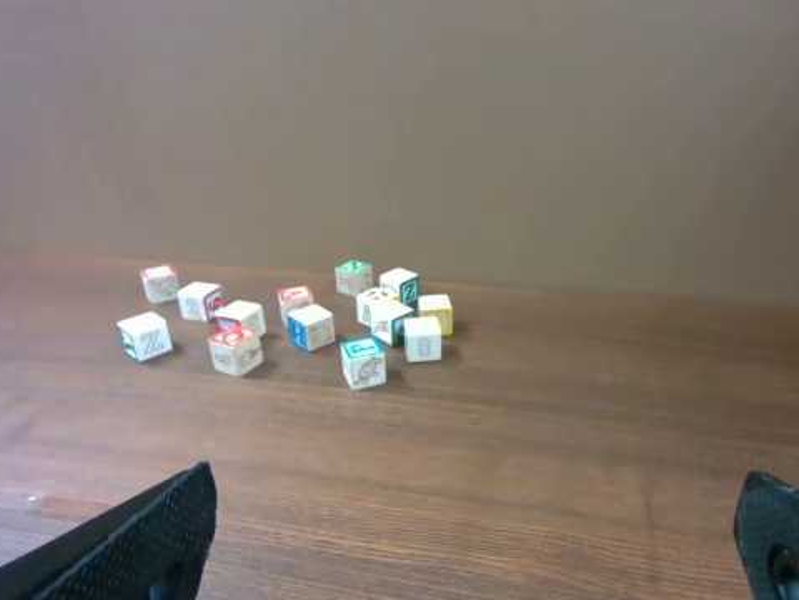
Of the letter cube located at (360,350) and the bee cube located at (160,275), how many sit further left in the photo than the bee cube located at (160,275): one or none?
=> none
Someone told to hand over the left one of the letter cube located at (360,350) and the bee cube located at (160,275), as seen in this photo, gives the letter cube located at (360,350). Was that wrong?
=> yes
